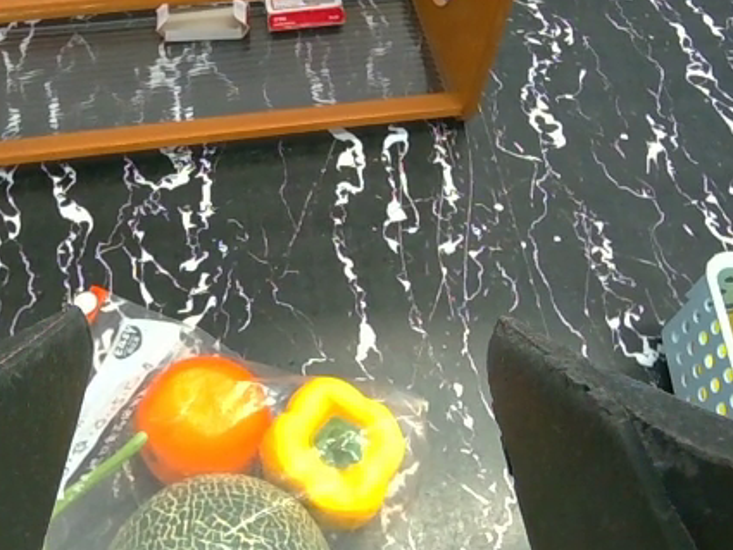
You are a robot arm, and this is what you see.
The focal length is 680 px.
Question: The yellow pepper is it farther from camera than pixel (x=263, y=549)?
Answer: Yep

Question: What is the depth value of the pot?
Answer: Can't see any pot

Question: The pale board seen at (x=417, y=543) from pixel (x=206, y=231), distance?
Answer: Not found

